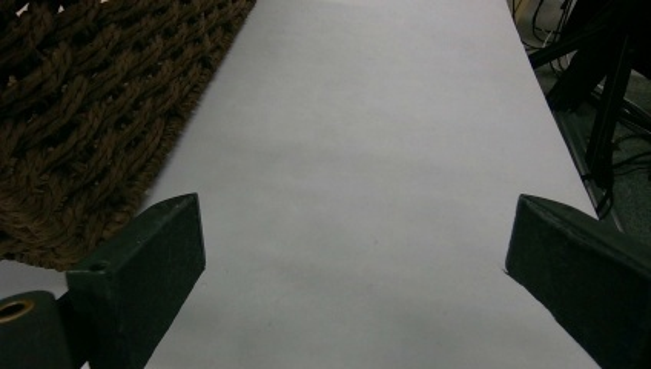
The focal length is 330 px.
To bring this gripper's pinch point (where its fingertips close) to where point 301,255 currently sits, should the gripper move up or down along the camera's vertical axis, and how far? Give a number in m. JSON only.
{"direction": "down", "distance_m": 0.025}

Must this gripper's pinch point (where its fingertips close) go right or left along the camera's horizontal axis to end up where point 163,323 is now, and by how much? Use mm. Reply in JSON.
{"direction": "left", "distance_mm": 43}

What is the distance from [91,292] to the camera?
0.182 ft

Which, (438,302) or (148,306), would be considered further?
(438,302)

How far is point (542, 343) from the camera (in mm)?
133

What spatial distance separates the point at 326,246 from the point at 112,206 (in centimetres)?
9.3

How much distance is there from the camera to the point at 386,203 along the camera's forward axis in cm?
16.9

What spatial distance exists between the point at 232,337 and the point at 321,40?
0.21 metres

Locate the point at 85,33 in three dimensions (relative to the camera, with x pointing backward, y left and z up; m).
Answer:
(-0.112, 0.081, 0.051)

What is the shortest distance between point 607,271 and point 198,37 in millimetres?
207

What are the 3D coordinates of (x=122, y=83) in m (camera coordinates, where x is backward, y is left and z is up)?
(-0.134, 0.082, 0.041)

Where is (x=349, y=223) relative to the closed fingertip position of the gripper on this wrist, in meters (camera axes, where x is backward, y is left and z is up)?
(-0.048, -0.003, -0.012)

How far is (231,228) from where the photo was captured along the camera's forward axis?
0.508 ft

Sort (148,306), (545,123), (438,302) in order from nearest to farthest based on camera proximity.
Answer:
(148,306), (438,302), (545,123)

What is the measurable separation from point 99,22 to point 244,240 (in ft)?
0.33

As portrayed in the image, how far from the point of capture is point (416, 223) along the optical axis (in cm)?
16.4

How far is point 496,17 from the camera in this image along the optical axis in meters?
0.30

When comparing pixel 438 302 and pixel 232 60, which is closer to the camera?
pixel 438 302

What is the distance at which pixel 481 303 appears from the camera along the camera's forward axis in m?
0.14

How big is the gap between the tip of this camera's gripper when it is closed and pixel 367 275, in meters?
0.05

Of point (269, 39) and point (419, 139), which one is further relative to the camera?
point (269, 39)

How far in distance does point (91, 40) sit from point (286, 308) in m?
0.12

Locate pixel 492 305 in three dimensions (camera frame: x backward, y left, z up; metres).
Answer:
(-0.141, -0.071, -0.052)

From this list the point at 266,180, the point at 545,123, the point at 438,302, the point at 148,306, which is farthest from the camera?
the point at 545,123

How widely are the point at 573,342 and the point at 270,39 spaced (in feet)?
0.83

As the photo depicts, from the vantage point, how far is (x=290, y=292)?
138 millimetres

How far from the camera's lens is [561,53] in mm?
953
